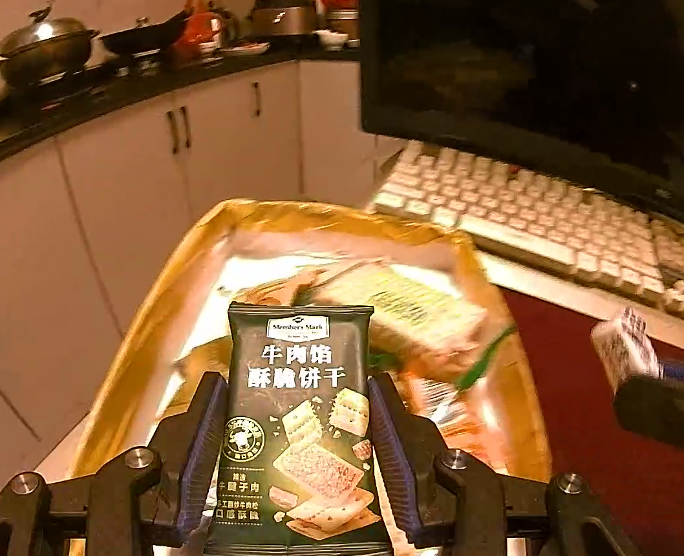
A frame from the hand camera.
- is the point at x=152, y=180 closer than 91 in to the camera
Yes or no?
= yes
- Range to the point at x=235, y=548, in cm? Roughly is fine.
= 9
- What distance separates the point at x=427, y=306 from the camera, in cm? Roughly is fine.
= 20
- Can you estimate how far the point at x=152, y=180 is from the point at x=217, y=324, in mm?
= 890
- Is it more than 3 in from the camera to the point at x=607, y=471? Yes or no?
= yes
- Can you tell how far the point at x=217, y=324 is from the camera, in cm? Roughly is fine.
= 24
